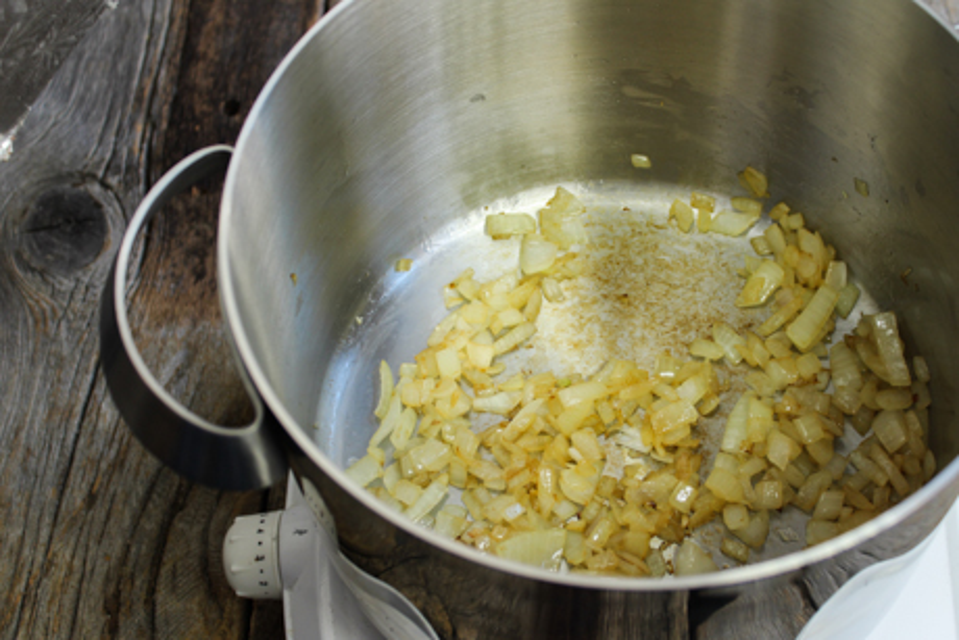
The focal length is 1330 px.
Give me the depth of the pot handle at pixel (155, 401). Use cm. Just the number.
35.1
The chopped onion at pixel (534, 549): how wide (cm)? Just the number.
1.1
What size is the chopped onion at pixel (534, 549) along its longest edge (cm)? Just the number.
2.2
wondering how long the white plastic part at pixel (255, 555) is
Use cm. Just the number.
2.7
